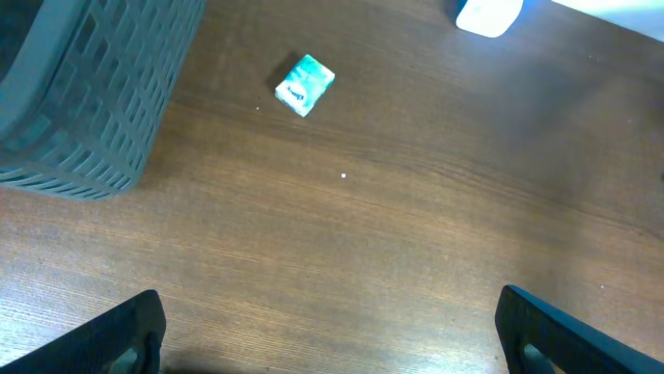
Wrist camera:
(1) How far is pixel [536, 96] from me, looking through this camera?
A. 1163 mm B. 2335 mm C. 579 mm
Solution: C
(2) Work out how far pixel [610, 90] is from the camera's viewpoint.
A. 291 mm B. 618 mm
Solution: B
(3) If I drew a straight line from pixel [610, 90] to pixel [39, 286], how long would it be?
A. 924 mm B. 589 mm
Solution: A
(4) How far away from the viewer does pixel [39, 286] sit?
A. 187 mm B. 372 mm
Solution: B
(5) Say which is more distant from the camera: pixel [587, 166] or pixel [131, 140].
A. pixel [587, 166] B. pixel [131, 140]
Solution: A
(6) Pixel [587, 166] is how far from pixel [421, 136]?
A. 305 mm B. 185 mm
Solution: A
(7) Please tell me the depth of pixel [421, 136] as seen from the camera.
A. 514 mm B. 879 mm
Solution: A
